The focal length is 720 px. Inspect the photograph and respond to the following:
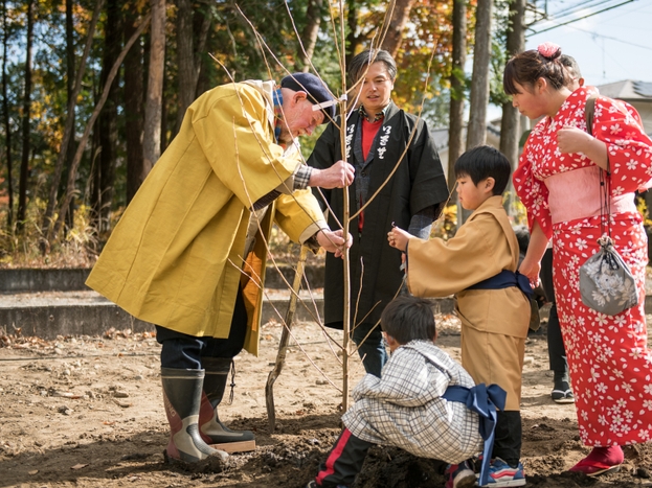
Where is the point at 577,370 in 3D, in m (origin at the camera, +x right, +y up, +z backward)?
(1.11, -0.56, -3.19)

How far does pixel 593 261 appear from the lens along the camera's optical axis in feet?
9.70

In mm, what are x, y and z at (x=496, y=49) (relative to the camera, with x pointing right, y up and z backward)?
(3573, 4077, -15094)

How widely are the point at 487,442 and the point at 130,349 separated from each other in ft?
16.1

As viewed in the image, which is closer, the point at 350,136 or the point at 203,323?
the point at 203,323

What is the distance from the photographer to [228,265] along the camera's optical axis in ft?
11.6

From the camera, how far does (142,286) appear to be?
332cm

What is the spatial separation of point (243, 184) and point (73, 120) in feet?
36.2

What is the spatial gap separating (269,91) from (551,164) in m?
1.37

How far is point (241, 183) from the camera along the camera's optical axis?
3.22 metres

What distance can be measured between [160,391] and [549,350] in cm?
282

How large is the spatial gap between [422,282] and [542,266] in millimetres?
2243

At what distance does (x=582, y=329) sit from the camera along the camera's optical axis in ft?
10.2

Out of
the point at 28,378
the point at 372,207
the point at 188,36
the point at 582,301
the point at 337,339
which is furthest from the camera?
the point at 188,36

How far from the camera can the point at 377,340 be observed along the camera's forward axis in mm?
4093

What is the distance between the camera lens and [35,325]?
23.7ft

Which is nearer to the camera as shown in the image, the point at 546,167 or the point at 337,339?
the point at 546,167

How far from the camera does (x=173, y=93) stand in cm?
1752

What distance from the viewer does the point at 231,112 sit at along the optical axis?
130 inches

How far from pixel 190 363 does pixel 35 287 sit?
719cm

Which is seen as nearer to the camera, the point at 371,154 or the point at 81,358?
the point at 371,154

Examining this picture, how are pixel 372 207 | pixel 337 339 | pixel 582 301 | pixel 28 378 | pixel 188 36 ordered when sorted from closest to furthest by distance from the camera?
pixel 582 301 < pixel 372 207 < pixel 28 378 < pixel 337 339 < pixel 188 36

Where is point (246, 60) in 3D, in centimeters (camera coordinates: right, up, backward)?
(-139, 323, -1271)
